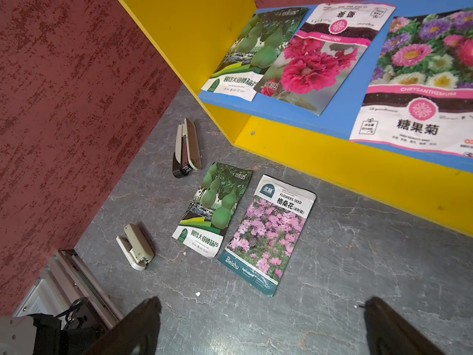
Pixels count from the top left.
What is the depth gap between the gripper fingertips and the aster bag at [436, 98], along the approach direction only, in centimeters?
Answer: The aster bag at [436, 98] is 16.2 cm ahead.
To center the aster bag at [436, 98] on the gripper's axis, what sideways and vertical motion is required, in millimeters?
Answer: It's 171 mm to the right and 67 mm up in the gripper's frame.
